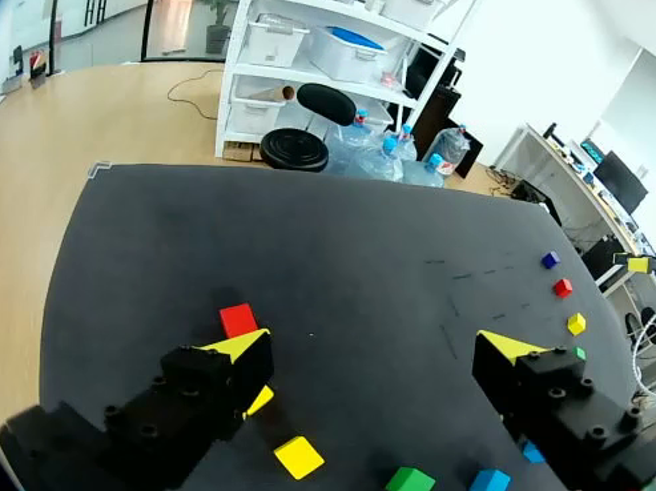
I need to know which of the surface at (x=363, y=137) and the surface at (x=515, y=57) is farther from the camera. the surface at (x=515, y=57)
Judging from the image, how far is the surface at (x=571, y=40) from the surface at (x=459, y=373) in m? Estimated: 3.12m.
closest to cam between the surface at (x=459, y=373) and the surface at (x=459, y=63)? The surface at (x=459, y=373), it seems.
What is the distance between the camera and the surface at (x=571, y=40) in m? I'd estimate 1.31m.
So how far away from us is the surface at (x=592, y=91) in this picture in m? Somewhere near 1.65m.
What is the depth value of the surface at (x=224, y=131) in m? 1.38m or so.
